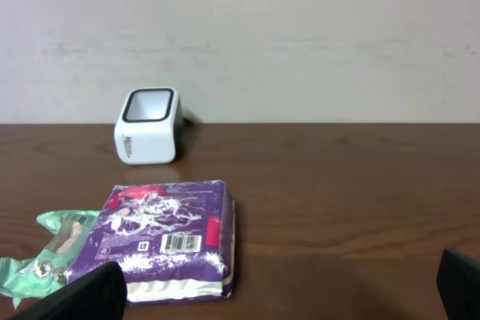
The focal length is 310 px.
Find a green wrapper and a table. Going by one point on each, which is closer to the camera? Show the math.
Green wrapper: at (52, 250), depth ≈ 26.8 cm
Table: at (401, 193), depth ≈ 40.5 cm
Depths: 26.8 < 40.5
Closer: green wrapper
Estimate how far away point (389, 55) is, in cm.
53.7
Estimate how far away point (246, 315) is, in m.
0.260
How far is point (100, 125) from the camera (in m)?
0.613
